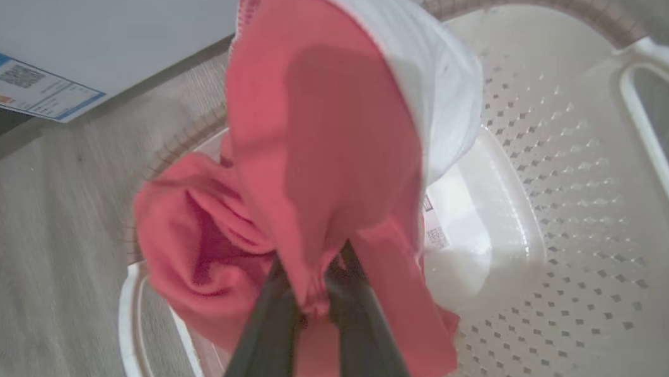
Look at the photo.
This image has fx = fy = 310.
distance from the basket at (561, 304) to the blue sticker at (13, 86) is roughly 458 millimetres
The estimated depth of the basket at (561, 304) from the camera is 224 millimetres.
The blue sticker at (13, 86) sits 236 millimetres from the camera.
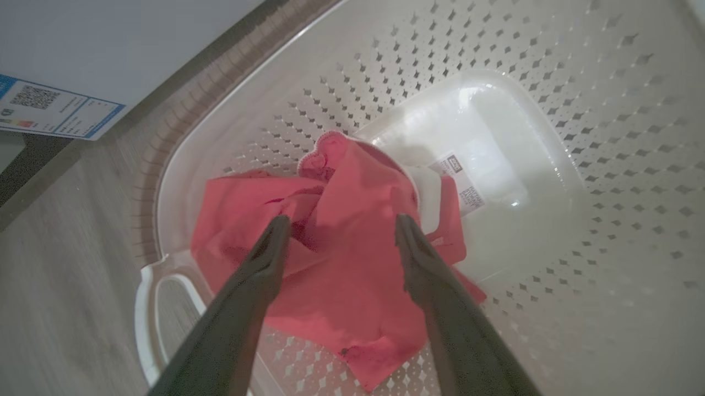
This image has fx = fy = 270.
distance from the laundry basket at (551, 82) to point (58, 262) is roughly 671 millimetres
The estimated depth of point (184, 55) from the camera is 245 millimetres.
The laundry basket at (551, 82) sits 171 millimetres from the camera.
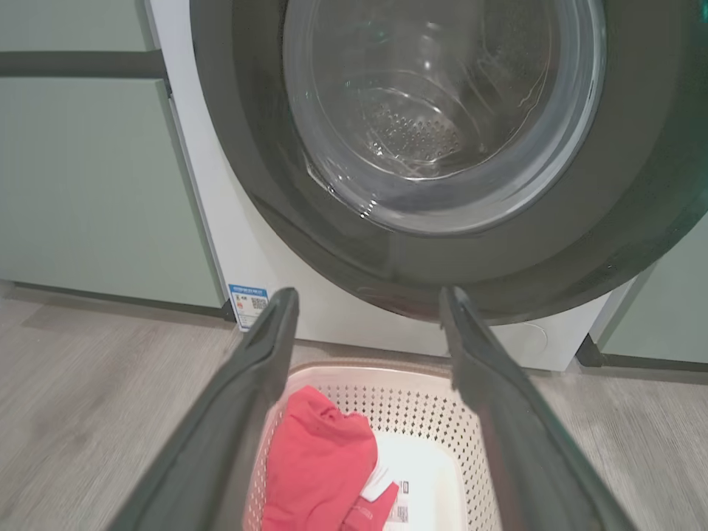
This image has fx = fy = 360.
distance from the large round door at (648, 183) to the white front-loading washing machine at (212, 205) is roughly 529 millimetres
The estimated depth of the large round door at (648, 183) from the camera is 332 millimetres.
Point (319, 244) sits 495 millimetres from the camera.
